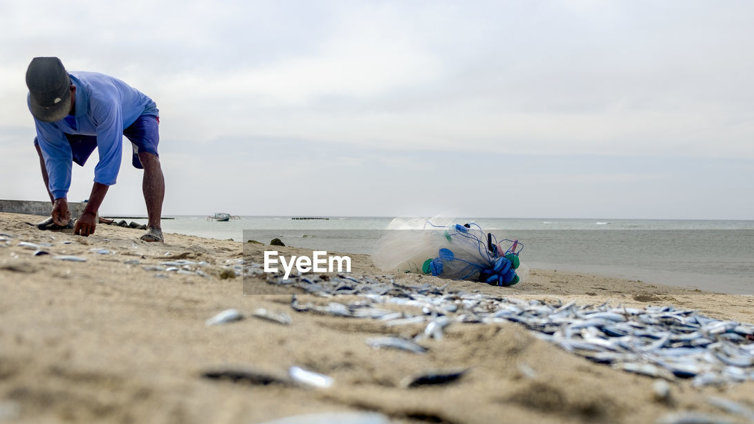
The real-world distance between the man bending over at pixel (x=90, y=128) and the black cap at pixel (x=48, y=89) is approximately 1 foot.
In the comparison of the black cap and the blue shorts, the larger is the blue shorts.
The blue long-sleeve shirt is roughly 2 feet across.
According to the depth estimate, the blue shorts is 10 feet from the camera.
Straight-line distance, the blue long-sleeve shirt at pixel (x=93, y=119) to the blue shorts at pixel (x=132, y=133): 1 foot.
